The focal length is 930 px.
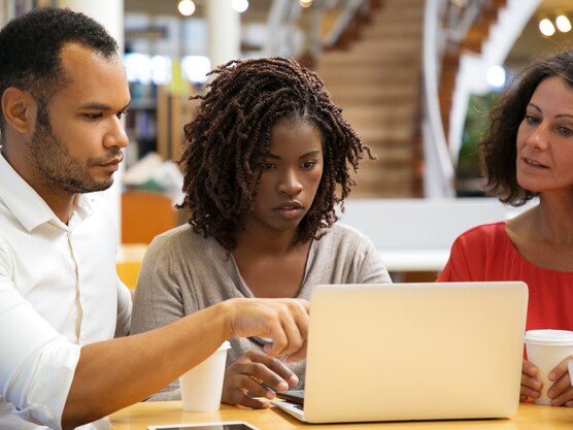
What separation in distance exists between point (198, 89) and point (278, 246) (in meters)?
9.43

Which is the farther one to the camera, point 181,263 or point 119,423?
point 181,263

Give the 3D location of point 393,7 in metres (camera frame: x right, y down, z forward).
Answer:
(1.26, -2.45, 11.07)

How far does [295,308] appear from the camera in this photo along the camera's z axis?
1453mm

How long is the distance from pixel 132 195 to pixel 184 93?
4.63 m

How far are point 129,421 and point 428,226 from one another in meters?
4.37

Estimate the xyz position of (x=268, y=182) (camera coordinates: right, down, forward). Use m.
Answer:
(-0.04, -0.07, 1.97)

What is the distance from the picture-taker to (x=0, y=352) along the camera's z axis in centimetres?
139

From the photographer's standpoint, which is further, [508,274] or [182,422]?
[508,274]

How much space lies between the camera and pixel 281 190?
76.7 inches

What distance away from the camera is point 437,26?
9836 mm

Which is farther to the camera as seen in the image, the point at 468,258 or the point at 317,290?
the point at 468,258

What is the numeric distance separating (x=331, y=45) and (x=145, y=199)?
551 centimetres

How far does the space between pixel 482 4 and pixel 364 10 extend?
1.56 metres

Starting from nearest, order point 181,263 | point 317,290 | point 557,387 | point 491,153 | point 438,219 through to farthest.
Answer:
point 317,290, point 557,387, point 181,263, point 491,153, point 438,219

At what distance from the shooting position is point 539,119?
7.32ft

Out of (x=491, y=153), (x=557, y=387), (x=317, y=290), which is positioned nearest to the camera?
(x=317, y=290)

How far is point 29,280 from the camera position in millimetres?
1609

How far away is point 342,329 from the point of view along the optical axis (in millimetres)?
1438

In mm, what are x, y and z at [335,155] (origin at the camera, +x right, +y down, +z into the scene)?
(114, -139, 2174)

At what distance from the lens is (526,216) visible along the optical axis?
7.62 feet

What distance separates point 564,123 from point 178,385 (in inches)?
42.9

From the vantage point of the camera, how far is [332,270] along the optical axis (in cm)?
212
